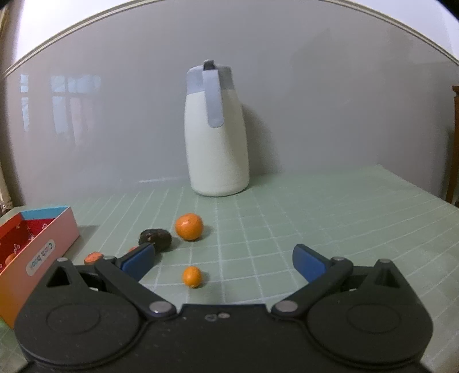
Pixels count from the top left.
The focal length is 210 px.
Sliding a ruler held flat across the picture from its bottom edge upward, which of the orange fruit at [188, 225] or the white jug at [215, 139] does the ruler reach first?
the orange fruit

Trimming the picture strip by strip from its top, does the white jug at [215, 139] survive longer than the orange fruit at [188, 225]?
no

